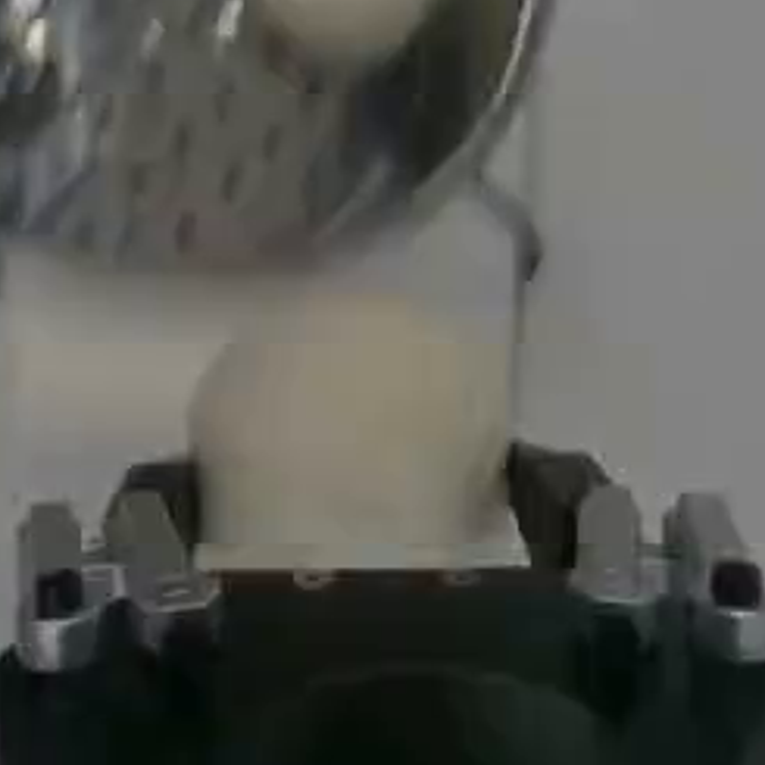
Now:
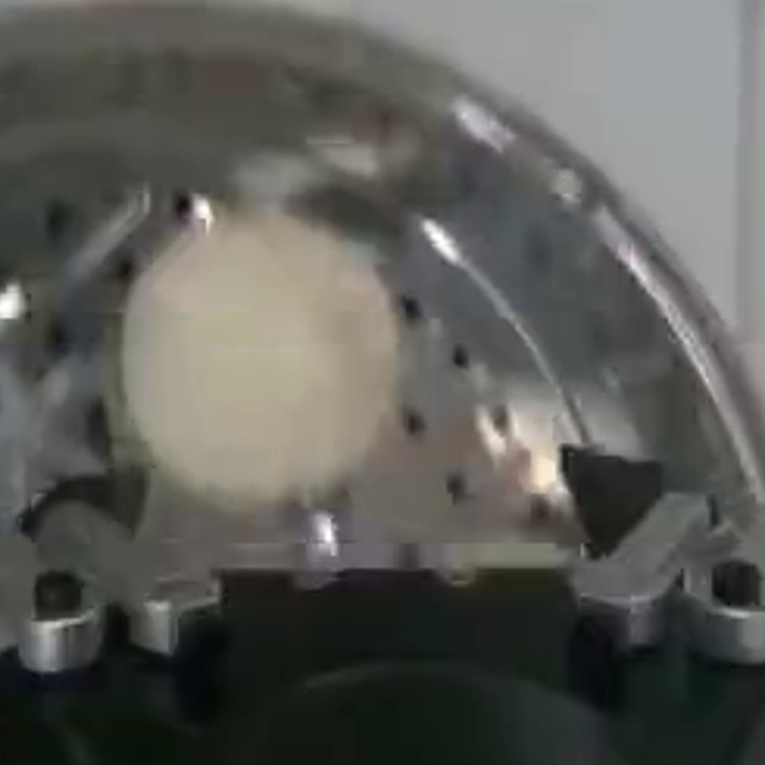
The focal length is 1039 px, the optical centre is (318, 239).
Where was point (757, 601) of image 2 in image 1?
on the gripper
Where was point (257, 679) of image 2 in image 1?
on the gripper
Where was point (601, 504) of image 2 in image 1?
on the gripper
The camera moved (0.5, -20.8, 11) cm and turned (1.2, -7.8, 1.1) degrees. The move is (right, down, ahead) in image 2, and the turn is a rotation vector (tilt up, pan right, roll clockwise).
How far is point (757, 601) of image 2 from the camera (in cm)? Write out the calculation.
In image 1: it moves with the camera, so can't triangulate
Depth ≈ 13.6 cm
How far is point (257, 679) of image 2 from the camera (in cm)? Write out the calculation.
In image 1: it moves with the camera, so can't triangulate
Depth ≈ 12.3 cm
